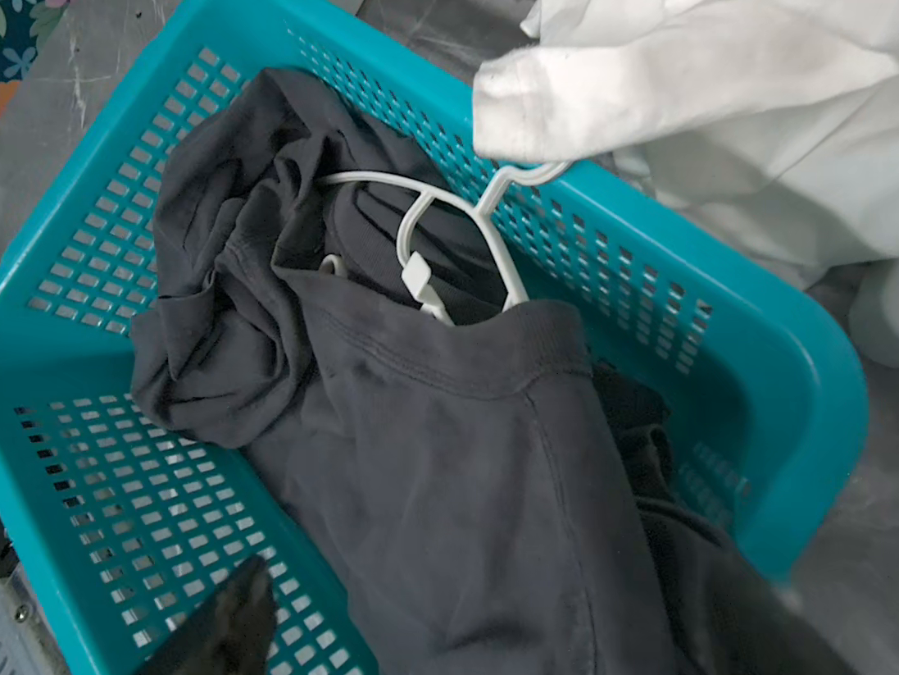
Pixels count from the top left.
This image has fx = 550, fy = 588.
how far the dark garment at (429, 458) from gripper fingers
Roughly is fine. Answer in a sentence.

The gap between the jaw tips and the dark garment at (429, 458) is about 90mm.

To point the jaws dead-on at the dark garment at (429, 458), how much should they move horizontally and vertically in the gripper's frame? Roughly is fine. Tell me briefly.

Shift 16mm to the left and 45mm down.

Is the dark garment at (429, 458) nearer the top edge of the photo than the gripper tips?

Yes.

